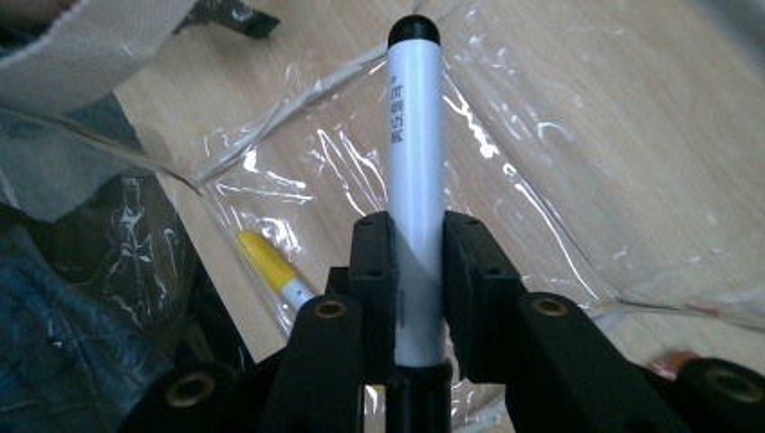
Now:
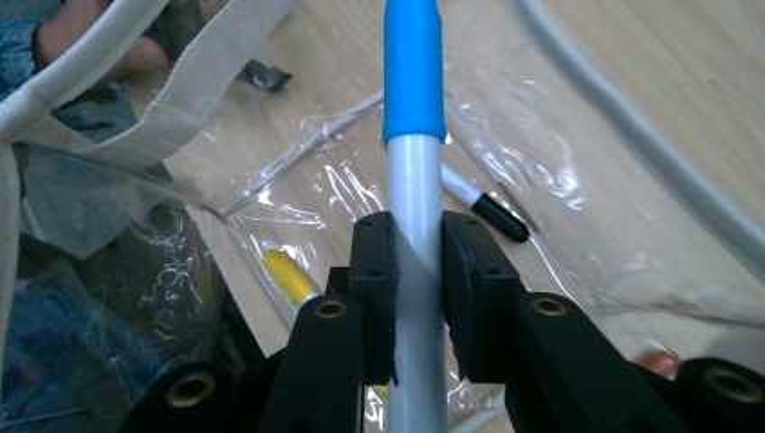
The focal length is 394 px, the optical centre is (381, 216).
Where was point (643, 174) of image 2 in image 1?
[680, 152]
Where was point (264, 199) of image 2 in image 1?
[245, 165]
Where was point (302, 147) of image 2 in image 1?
[288, 103]
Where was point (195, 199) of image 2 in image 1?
[165, 163]
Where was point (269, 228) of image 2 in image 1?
[251, 199]
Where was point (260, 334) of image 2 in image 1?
[239, 318]
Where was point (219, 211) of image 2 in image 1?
[190, 179]
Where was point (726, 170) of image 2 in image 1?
out of view
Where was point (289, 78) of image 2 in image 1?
[276, 24]
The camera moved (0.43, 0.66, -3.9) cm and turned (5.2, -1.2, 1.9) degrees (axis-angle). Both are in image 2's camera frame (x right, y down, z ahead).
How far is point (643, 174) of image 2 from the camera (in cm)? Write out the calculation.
In image 1: (680, 152)
Lens distortion: small
Corrected for the turn = (680, 152) rotated by (-5.2, 1.2, -1.9) degrees = (688, 178)
Parallax in x = 688 - 643 = 45 px
Pixels from centre = 688 - 381 = 307 px
Depth = (focal length * move right - pixels from centre * move ahead) / parallax = (394 * 0.43 - 307 * (-3.9)) / 45 = (169.42 - (-1197.3)) / 45 = 1366.72 / 45 = 30.4 cm
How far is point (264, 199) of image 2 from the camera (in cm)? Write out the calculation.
In image 1: (245, 165)
Lens distortion: small
Corrected for the turn = (245, 165) rotated by (-5.2, 1.2, -1.9) degrees = (254, 206)
Parallax in x = 254 - 264 = -10 px
Pixels from centre = 254 - 381 = -127 px
Depth = (focal length * move right - pixels from centre * move ahead) / parallax = (394 * 0.43 - (-127) * (-3.9)) / (-10) = (169.42 - 495.3) / (-10) = -325.88 / (-10) = 32.6 cm
